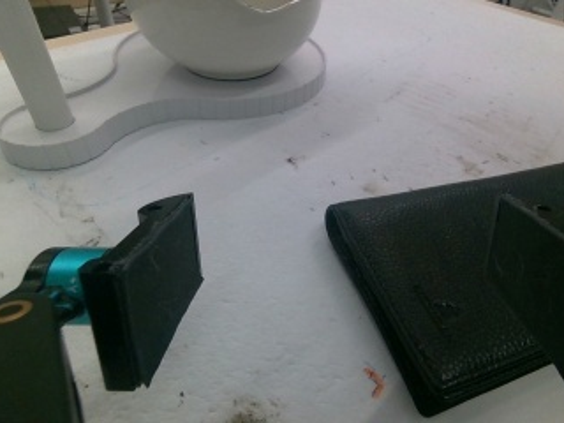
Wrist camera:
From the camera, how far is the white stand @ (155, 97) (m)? Roughly 0.256 metres from the viewpoint.
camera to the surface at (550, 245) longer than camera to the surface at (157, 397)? No
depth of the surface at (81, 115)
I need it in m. It's 0.237 metres away.
